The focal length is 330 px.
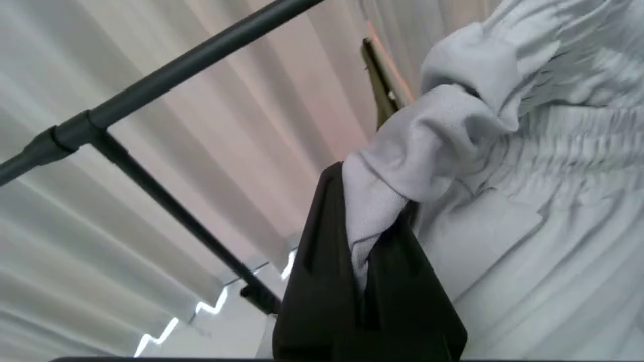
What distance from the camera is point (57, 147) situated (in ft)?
1.194

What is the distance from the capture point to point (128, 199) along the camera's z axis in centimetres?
124.2

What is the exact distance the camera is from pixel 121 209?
1244mm

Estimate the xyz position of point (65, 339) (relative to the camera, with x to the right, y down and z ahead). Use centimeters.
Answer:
(-110.5, 68.5, 139.7)

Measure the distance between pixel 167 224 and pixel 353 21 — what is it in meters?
1.067

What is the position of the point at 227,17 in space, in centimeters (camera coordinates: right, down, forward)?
(-26.6, -47.5, 93.3)

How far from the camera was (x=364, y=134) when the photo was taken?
1299mm

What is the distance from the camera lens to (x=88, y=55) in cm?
88.3

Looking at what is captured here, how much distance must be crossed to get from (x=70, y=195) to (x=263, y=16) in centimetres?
112.7

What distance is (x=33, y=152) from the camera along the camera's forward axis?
0.356 metres

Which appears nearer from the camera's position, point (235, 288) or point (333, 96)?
point (333, 96)

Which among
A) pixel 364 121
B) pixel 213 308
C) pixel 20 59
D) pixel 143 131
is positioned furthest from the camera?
pixel 213 308

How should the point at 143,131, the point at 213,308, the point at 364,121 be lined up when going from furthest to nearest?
the point at 213,308 → the point at 364,121 → the point at 143,131

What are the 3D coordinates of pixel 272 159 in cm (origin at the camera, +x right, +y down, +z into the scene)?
(-18.9, -8.9, 128.6)

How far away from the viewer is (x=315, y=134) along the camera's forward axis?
1.261 metres

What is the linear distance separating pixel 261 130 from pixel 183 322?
3.514ft

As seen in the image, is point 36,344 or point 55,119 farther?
point 36,344

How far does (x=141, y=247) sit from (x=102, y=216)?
199 millimetres

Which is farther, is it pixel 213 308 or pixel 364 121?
pixel 213 308

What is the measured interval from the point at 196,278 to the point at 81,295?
0.452m

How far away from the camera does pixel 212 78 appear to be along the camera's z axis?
105.2cm

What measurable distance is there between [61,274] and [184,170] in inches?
25.89

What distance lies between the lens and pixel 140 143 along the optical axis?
1067 millimetres
